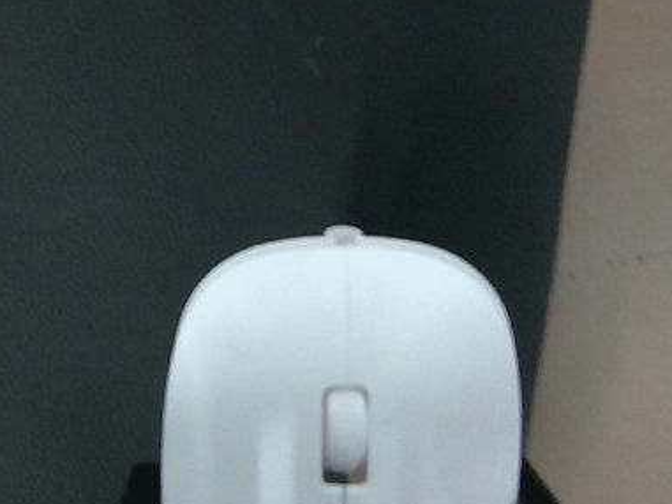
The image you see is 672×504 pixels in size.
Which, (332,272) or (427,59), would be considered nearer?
(332,272)

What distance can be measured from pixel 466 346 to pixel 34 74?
0.122 metres

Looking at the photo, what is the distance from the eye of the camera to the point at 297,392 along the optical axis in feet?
0.420

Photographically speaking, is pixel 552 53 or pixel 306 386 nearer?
pixel 306 386

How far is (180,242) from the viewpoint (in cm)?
20.0

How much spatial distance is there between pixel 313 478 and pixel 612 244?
115 mm

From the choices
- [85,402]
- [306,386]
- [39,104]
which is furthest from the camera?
[85,402]

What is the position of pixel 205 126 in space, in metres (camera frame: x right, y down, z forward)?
(-0.031, -0.030, 0.194)

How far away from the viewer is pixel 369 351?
0.129 metres

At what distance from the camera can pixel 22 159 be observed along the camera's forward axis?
7.59 inches

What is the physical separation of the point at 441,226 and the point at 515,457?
80mm

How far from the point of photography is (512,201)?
205mm

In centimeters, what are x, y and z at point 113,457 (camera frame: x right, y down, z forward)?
(-5.8, 5.4, 21.5)

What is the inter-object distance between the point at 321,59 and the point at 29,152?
7.4 cm

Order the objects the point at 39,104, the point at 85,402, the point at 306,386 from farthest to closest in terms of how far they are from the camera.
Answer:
the point at 85,402 → the point at 39,104 → the point at 306,386

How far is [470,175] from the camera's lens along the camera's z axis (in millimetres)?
202

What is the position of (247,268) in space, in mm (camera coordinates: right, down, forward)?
(-14, 3, 129)

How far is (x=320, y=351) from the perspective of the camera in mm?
128

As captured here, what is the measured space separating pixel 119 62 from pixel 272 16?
0.124ft

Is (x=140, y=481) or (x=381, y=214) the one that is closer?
(x=140, y=481)

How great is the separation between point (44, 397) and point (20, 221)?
47 millimetres

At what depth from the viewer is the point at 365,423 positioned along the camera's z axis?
0.129m

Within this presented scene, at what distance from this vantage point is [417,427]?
13.0cm
